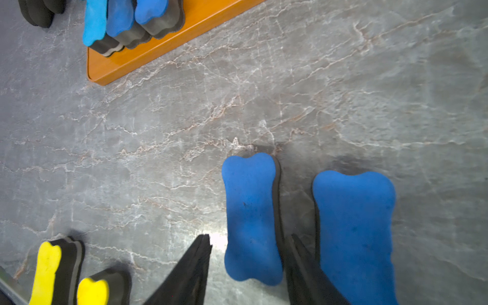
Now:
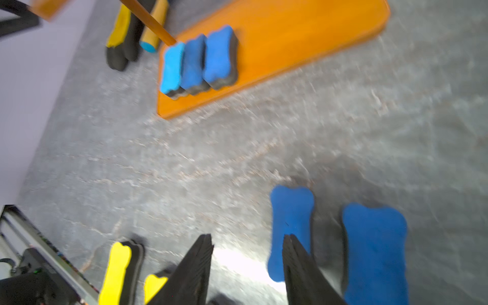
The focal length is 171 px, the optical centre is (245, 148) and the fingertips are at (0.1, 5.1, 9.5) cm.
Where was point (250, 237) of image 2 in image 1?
[206, 222]
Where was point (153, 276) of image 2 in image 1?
[87, 280]
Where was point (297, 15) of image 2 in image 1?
out of view
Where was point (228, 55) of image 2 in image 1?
out of view
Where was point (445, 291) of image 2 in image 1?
[437, 270]
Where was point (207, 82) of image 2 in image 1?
[142, 26]
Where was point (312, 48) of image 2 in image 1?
out of view
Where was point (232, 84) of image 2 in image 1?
[177, 29]
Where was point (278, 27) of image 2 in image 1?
out of view
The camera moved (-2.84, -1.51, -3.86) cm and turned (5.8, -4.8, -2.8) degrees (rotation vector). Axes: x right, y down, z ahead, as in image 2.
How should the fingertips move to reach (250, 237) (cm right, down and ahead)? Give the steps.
Same point in image 1: (206, 222)
Lens distortion: small
Corrected for the turn = (206, 222) rotated by (-5.8, 4.8, 2.8) degrees = (215, 240)
Disparity in x = 215 − 250 = -35 px
Pixels from centre = 215 − 245 = -30 px
Depth = (focal length × move right − pixels from centre × move ahead) / disparity = (171 × (-2.84) − (-30) × (-3.86)) / (-35) = (-485.64 − 115.8) / (-35) = -601.44 / (-35) = 17.2 cm
Right of the camera ≈ 0.6 cm
Down from the camera ≈ 8.3 cm
From the fingertips = (right, down, depth) − fingertips = (0.6, 8.3, 17.2) − (0.1, 5.1, 9.5) = (0.5, 3.2, 7.7) cm
Would the fingertips close on that exact spot? no
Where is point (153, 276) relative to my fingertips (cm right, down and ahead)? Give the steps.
Same point in image 1: (87, 280)
Lens distortion: small
Corrected for the turn = (87, 280) rotated by (-5.8, 4.8, 2.8) degrees = (94, 291)
Disparity in x = 94 − 153 = -59 px
Pixels from centre = 94 − 245 = -151 px
Depth = (focal length × move right − pixels from centre × move ahead) / disparity = (171 × (-2.84) − (-151) × (-3.86)) / (-59) = (-485.64 − 582.86) / (-59) = -1068.5 / (-59) = 18.1 cm
Right of the camera ≈ -9.7 cm
Down from the camera ≈ 12.7 cm
From the fingertips = (right, down, depth) − fingertips = (-9.7, 12.7, 18.1) − (0.1, 5.1, 9.5) = (-9.8, 7.6, 8.6) cm
Would the fingertips close on that exact spot? no
